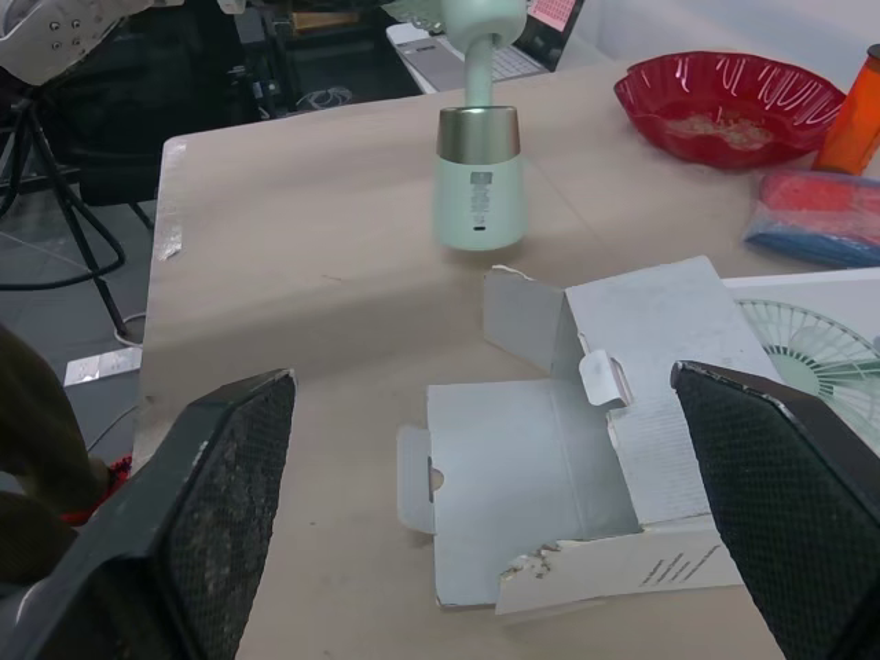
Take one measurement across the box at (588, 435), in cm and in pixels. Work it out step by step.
Actual size ≈ 16.3 cm
Edge pixels: (580, 286), (597, 597)
Size in pixels = √((597 − 580)² + (597 − 286)²) = 311 px
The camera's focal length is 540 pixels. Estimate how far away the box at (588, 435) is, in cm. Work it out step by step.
Depth = focal length × actual size ÷ size in pixels = 540 × 16.3 ÷ 311 = 28.3 cm
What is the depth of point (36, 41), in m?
0.28
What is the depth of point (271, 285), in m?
0.45
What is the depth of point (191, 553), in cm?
6.1
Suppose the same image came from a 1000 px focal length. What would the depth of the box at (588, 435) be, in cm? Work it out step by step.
Depth = focal length × actual size ÷ size in pixels = 1000 × 16.3 ÷ 311 = 52.4 cm
